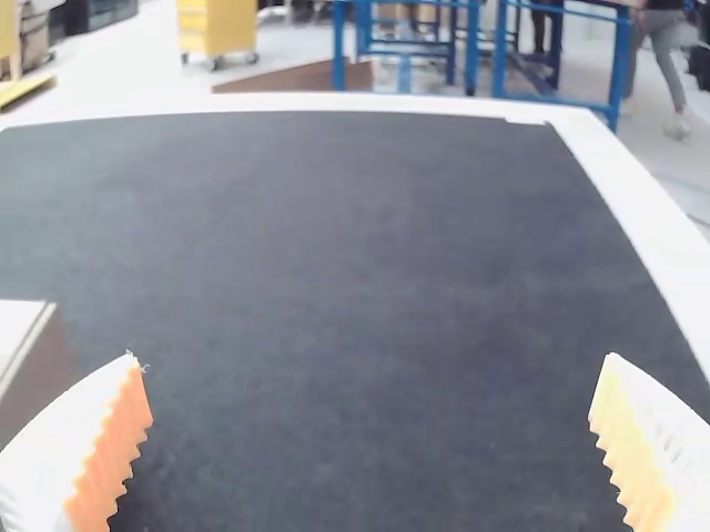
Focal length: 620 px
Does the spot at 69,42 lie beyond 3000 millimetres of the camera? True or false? True
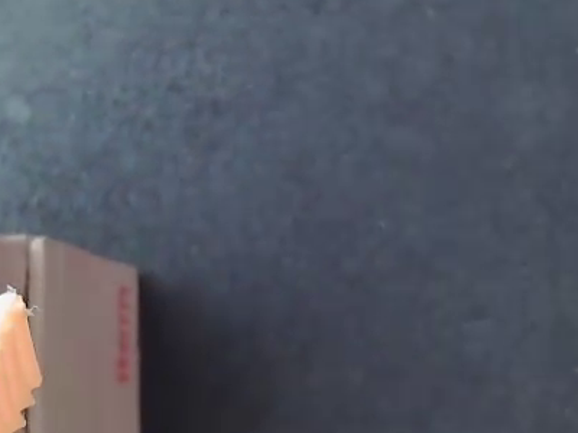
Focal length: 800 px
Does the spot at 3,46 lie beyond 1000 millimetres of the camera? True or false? False
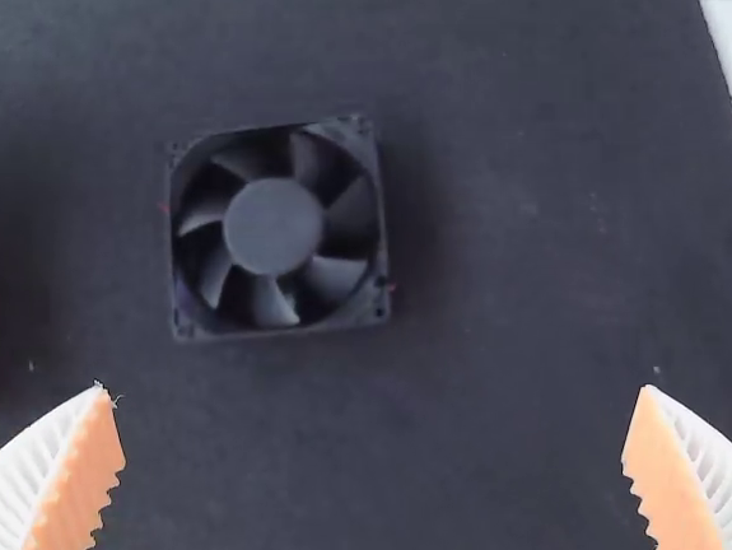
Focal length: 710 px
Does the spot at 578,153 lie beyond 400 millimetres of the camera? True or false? False
